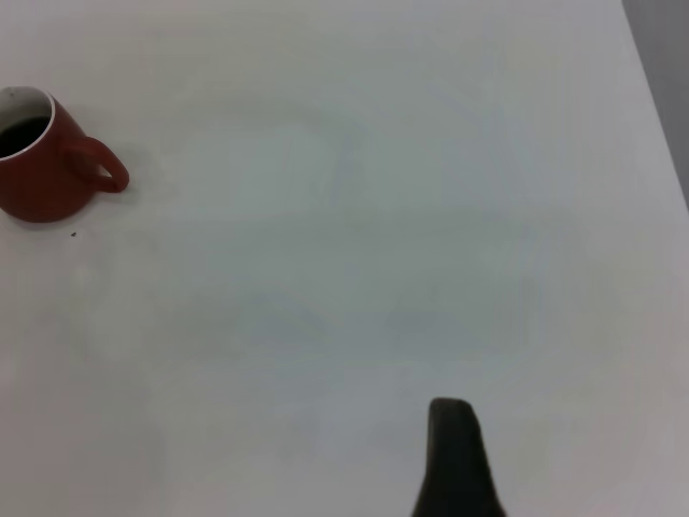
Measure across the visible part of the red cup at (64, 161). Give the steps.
Physical span ≈ 9.2 cm
Endpoints: (64, 110), (64, 218)
Apparent span = 218 - 110 = 108 px
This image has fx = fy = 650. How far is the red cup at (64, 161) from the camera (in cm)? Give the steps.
Depth = focal length * physical span / apparent span = 650 * 9.2 / 108 = 55.4 cm
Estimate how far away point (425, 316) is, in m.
0.515
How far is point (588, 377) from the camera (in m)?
0.486
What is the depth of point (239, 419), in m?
0.481
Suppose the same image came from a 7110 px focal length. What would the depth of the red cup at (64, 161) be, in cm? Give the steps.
Depth = focal length * physical span / apparent span = 7110 * 9.2 / 108 = 605.7 cm
